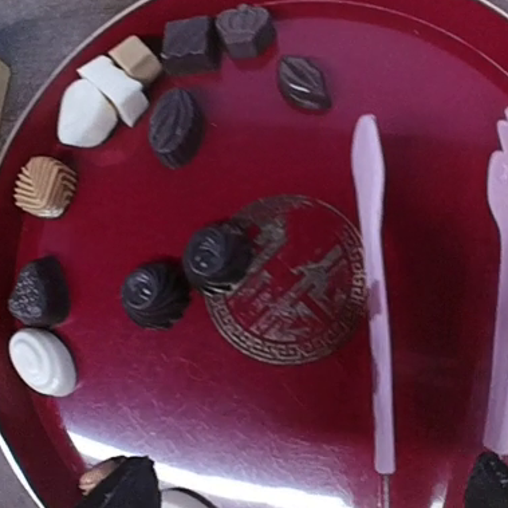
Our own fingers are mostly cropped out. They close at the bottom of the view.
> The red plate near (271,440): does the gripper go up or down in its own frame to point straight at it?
down
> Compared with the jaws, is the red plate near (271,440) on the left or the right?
left
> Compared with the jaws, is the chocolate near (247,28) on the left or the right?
left
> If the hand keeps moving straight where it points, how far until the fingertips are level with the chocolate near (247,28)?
15.5 cm
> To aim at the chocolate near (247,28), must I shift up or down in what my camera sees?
up
